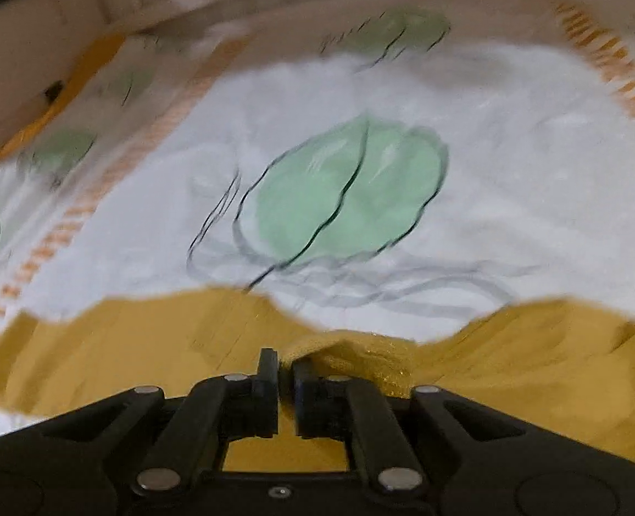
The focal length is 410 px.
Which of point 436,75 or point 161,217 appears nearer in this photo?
point 161,217

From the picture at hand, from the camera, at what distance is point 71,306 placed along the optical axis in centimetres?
40.0

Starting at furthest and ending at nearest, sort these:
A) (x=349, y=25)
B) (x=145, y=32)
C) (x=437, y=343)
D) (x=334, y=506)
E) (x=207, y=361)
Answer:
1. (x=145, y=32)
2. (x=349, y=25)
3. (x=207, y=361)
4. (x=437, y=343)
5. (x=334, y=506)

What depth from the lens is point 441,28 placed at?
72.9 cm

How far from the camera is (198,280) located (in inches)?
15.24

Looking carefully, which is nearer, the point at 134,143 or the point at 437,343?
the point at 437,343

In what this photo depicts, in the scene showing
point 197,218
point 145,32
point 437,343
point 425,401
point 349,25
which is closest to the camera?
point 425,401

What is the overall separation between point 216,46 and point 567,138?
91.9 centimetres

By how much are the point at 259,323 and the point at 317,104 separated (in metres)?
0.422

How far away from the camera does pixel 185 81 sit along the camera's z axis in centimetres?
87.7

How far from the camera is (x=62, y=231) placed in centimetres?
55.0

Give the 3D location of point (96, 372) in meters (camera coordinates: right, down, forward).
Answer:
(-0.189, 0.099, 0.306)

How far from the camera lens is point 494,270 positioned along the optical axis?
0.288 m

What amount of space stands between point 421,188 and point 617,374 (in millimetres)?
255

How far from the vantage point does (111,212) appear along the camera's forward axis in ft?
1.771

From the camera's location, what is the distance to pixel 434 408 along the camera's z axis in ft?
0.265

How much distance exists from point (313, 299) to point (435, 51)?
1.895ft

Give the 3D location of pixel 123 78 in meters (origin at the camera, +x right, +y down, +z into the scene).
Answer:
(-0.483, -0.462, 0.886)

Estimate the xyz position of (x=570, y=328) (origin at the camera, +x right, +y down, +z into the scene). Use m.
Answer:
(0.162, 0.044, 0.222)

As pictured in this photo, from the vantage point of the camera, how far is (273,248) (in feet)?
1.295

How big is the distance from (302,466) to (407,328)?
4.82 inches

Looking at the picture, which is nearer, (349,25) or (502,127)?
(502,127)

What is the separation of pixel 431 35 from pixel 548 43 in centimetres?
23.9
